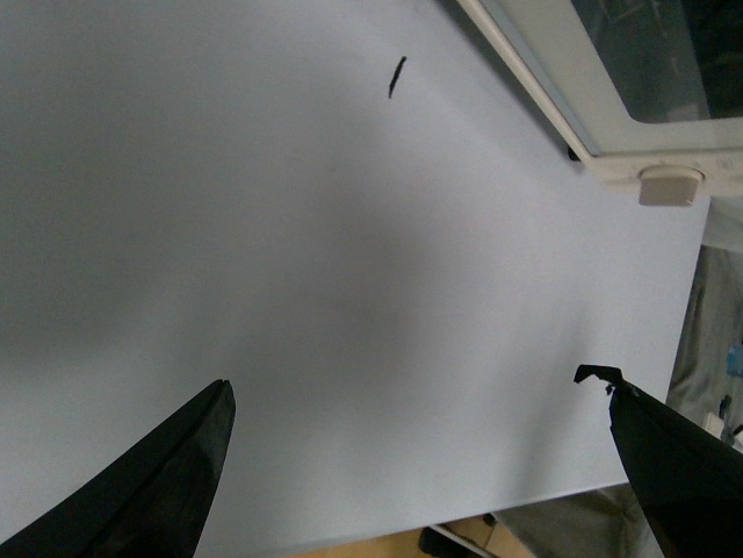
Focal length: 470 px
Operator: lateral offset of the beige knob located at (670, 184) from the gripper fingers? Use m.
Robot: About 0.172 meters right, I think.
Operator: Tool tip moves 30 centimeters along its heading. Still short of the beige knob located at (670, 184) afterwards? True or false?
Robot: false
